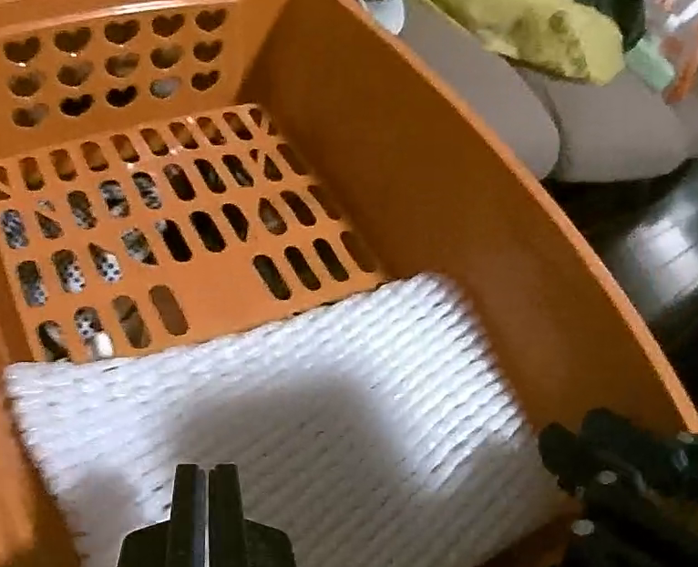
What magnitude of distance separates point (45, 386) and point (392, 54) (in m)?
0.214

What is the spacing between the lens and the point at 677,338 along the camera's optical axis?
1273mm

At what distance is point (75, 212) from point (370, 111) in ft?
0.501

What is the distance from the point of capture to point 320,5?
283mm

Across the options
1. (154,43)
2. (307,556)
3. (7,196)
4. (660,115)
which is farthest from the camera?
(660,115)

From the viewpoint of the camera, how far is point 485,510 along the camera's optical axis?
0.200 meters

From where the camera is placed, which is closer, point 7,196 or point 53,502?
point 53,502

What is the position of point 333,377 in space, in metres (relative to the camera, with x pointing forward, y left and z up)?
(0.206, 0.005, -0.034)

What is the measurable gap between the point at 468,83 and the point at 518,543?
1.886ft

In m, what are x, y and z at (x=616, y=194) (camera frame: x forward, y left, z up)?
(1.535, -0.812, 0.272)

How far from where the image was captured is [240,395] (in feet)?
0.607

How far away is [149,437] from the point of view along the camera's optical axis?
0.520 ft

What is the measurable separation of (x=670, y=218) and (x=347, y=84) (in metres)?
1.754

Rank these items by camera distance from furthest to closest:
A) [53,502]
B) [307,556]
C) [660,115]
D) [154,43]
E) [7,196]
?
1. [660,115]
2. [154,43]
3. [7,196]
4. [307,556]
5. [53,502]

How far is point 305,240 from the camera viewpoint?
270 mm

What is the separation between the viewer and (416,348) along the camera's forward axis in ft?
0.749

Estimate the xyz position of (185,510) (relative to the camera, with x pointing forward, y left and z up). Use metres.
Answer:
(0.091, 0.028, -0.041)

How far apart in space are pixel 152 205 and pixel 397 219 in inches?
4.68

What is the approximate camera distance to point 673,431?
188 mm

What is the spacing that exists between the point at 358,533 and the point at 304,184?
180mm

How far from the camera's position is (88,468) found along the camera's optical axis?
0.140m

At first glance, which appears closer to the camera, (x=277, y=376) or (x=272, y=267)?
(x=277, y=376)

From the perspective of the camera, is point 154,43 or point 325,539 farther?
point 154,43
